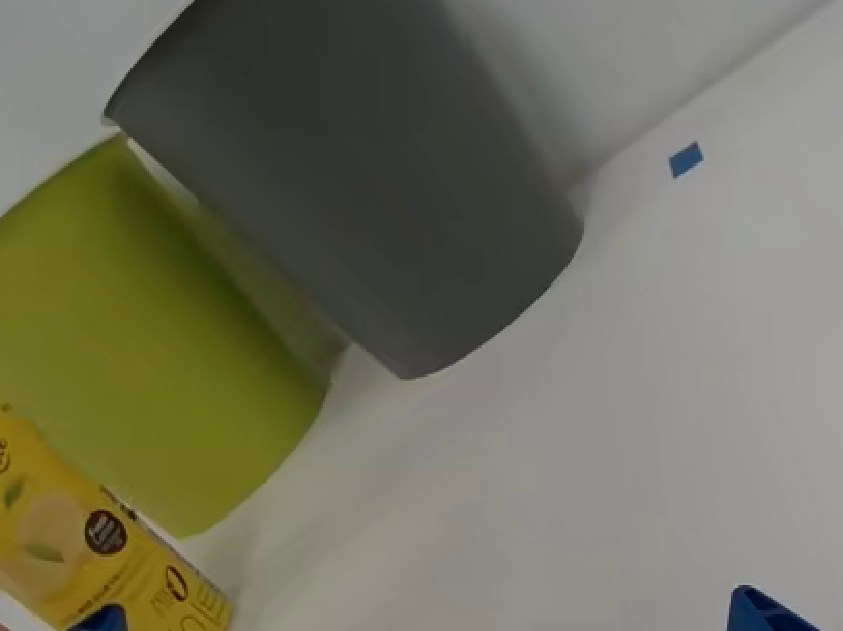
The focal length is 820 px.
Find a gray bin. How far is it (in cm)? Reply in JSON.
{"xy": [328, 96], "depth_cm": 40.2}
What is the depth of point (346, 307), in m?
0.475
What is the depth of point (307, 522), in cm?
44.4
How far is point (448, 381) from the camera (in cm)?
46.2
